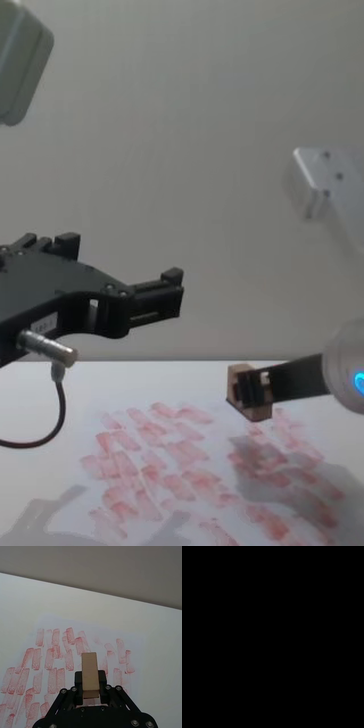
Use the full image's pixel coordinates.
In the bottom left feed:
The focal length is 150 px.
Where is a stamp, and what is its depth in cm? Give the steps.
Location: (89, 666)
Edges: (88, 652), (91, 698)
Size in pixels = sqrt((91 - 88)**2 + (698 - 652)**2) = 46 px
Real size ~ 4.9 cm
Depth = focal length * real size / size in pixels = 150 * 4.9 / 46 = 16.0 cm
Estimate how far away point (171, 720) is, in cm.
19.4
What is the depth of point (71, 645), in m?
0.267
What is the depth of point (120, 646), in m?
0.265
